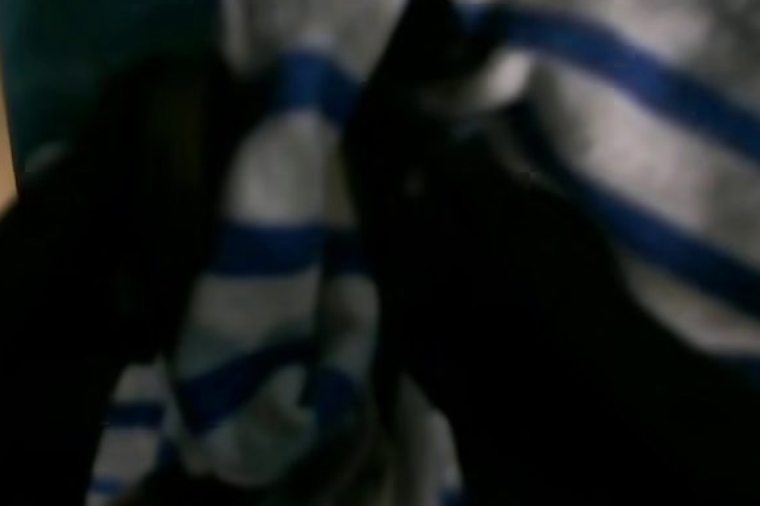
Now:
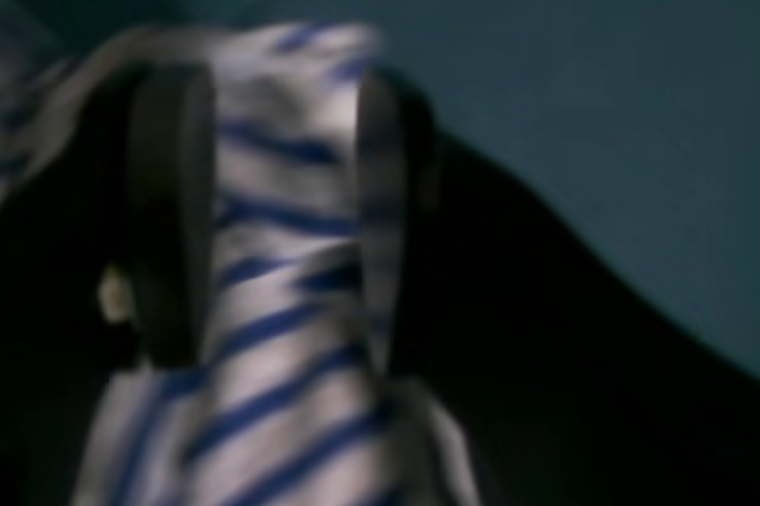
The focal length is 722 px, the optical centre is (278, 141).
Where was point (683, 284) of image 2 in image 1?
out of view
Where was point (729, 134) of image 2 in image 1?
out of view
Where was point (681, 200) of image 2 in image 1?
out of view
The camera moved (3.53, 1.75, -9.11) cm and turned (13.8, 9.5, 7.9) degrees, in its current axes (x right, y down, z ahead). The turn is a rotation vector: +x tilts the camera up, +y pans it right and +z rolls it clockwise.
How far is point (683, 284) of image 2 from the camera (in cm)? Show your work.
Same point in image 1: out of view, so can't triangulate
Estimated depth: about 21.9 cm
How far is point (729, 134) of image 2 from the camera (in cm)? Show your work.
Same point in image 1: out of view, so can't triangulate
Estimated depth: about 22.9 cm
